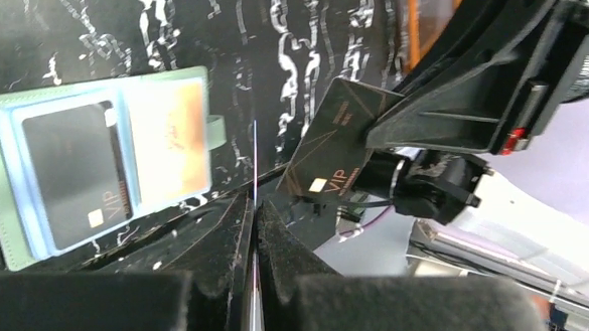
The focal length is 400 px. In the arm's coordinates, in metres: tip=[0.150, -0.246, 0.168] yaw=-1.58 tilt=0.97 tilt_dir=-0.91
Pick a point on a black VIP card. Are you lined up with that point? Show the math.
Black VIP card: pixel (72, 144)
Going straight down, the gripper lands at: (80, 133)
Gap right in the picture ~ -0.006 m
Gap up in the picture ~ -0.006 m
Picture right, in the arm's axes = (cos(yaw), sin(yaw)) = (cos(-1.58), sin(-1.58)) = (-0.009, -1.000)
Picture up, in the arm's axes = (-sin(yaw), cos(yaw)) = (1.000, -0.009)
Move = gap right * picture right + gap up * picture up = -0.006 * (-0.009, -1.000) + (-0.006) * (1.000, -0.009) = (-0.006, 0.006) m
Goal = tip + move = (0.150, -0.246) + (-0.006, 0.006) = (0.144, -0.240) m
Length of the move = sqrt((-0.006)**2 + 0.006**2) = 0.008 m
Lined up (within 0.02 m)? 0.008 < 0.02, so yes
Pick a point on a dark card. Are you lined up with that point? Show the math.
Dark card: pixel (330, 157)
Going straight down, the gripper lands at: (80, 133)
Gap right in the picture ~ 0.105 m
Gap up in the picture ~ -0.017 m
Picture right, in the arm's axes = (cos(yaw), sin(yaw)) = (cos(-1.58), sin(-1.58)) = (-0.009, -1.000)
Picture up, in the arm's axes = (-sin(yaw), cos(yaw)) = (1.000, -0.009)
Move = gap right * picture right + gap up * picture up = 0.105 * (-0.009, -1.000) + (-0.017) * (1.000, -0.009) = (-0.018, -0.105) m
Goal = tip + move = (0.150, -0.246) + (-0.018, -0.105) = (0.132, -0.351) m
Length of the move = sqrt((-0.018)**2 + (-0.105)**2) = 0.107 m
Lined up (within 0.02 m)? 0.107 >= 0.02, so no
